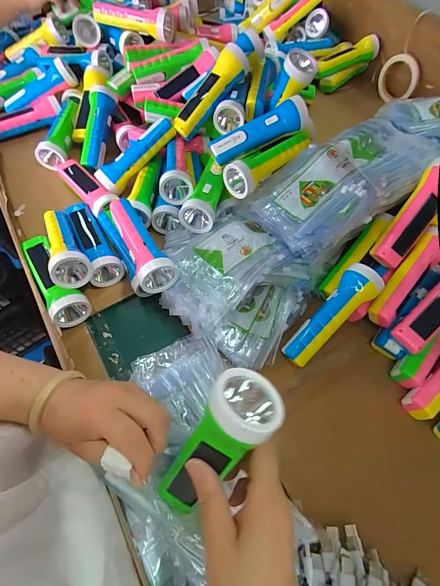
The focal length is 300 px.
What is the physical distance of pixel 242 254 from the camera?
1.408 feet

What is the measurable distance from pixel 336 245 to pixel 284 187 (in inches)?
4.72

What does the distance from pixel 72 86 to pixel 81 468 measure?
73.1cm

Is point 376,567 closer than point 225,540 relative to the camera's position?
No

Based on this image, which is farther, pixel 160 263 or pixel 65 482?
pixel 160 263

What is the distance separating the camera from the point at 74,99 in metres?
0.642

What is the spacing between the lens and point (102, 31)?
666 mm

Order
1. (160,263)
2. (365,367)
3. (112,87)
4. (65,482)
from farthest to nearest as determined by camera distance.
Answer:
(112,87), (365,367), (160,263), (65,482)

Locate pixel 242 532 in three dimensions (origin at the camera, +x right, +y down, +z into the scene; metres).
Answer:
(0.016, 0.169, 0.210)

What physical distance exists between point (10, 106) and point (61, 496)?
0.774m

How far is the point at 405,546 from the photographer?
0.337 metres

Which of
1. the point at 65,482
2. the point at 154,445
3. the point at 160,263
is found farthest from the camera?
the point at 160,263

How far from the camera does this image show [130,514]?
319 mm

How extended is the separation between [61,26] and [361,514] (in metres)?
1.132

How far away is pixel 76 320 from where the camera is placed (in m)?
0.445

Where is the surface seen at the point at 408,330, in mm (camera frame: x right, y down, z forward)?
(256, 51, 407)

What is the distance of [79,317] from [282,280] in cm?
30.5

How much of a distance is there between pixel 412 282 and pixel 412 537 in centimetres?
31.0

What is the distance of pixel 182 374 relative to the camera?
0.393m

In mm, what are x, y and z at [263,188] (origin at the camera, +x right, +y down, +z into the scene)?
(69, -167, 477)

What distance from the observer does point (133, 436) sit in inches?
9.26

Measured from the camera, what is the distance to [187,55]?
1.947ft

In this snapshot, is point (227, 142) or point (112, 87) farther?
point (112, 87)
